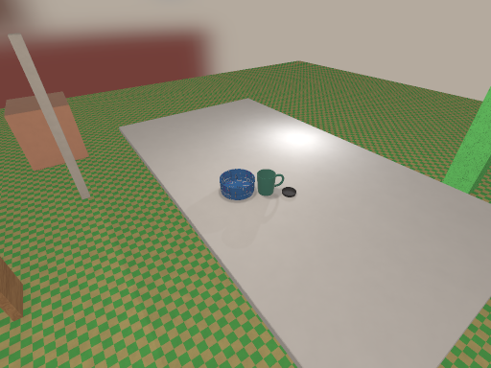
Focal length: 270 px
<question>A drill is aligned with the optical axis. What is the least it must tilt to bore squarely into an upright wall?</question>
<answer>Roughly 35 deg</answer>
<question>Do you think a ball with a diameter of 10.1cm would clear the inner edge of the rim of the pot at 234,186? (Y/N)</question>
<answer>Y</answer>
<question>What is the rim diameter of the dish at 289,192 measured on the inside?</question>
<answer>Roughly 6.0cm</answer>
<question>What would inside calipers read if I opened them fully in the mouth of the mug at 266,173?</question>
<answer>Roughly 7.6cm</answer>
